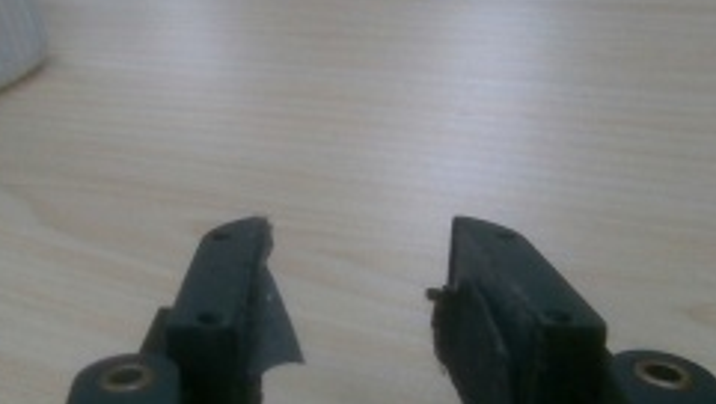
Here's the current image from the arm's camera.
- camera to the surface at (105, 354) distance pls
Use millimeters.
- 171 mm.
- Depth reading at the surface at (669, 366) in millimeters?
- 68 mm.
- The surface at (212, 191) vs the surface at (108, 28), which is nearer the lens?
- The surface at (212, 191).
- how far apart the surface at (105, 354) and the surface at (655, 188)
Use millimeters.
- 181 mm.
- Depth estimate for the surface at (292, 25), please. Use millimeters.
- 354 mm.
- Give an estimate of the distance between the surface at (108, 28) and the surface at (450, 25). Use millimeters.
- 194 mm.
